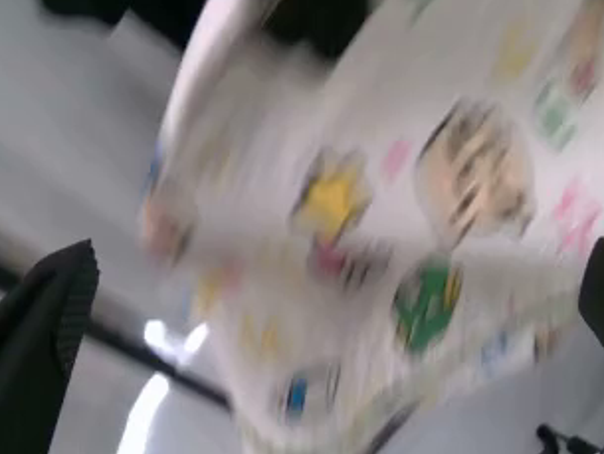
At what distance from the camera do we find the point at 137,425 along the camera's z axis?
4.478 ft

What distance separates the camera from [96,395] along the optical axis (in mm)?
1279

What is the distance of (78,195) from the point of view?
1046mm

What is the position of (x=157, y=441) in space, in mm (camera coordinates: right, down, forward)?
(-310, 458, 1339)

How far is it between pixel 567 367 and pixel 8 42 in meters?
0.972

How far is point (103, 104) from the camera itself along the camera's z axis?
0.994 metres

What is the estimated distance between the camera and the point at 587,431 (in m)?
0.979

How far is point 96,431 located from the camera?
1.325m

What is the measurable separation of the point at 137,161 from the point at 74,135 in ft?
0.370

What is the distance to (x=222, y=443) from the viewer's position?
1269mm

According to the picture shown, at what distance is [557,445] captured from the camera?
3.233 ft

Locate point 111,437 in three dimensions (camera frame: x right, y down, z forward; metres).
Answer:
(-0.414, 0.456, 1.355)

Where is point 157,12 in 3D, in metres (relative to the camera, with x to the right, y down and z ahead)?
(-0.156, -0.229, 0.707)

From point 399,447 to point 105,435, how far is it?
0.644 meters

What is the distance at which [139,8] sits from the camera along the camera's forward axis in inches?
27.64

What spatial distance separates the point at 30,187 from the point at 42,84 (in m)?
0.166
